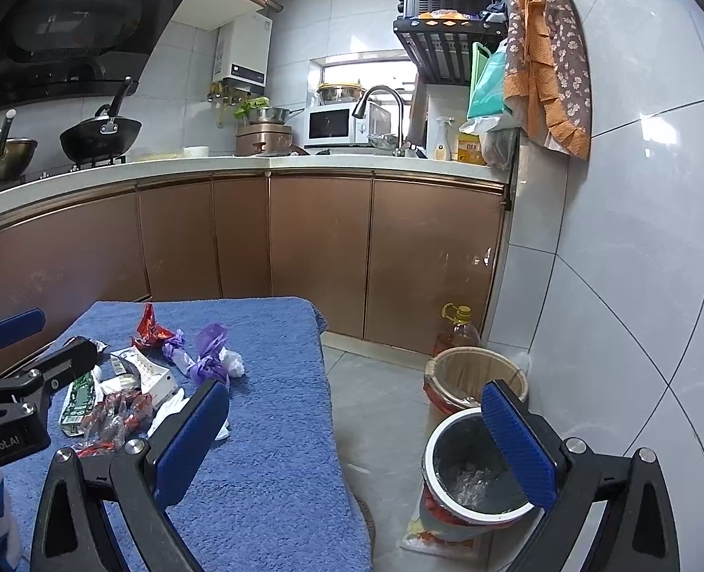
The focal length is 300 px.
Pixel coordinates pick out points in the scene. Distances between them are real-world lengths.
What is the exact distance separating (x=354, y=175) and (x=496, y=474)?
1.004 meters

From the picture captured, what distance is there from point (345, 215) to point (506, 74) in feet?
2.403

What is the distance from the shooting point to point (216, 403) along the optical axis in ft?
0.306

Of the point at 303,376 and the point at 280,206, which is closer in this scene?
the point at 303,376

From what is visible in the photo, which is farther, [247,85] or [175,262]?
[247,85]

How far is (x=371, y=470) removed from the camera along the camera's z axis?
72.6 centimetres

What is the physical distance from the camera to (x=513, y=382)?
720 mm

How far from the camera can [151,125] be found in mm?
1039

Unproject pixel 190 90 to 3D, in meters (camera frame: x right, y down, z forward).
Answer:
(-0.845, -1.031, 1.162)

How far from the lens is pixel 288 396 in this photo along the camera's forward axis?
369 millimetres

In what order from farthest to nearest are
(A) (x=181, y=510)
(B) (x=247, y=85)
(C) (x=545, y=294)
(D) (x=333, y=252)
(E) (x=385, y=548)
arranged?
(B) (x=247, y=85) → (D) (x=333, y=252) → (C) (x=545, y=294) → (E) (x=385, y=548) → (A) (x=181, y=510)

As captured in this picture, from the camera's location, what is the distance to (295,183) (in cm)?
111.9

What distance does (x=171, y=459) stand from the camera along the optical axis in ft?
0.200

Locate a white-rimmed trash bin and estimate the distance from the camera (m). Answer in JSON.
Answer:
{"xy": [468, 481], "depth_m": 0.528}

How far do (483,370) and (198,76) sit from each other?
188.0 cm

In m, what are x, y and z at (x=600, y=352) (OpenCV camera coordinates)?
(0.394, 0.101, 0.348)

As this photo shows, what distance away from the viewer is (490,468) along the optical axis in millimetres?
539

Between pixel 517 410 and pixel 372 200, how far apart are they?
39.46 inches

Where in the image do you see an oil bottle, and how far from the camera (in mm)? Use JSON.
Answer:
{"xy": [456, 330], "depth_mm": 934}
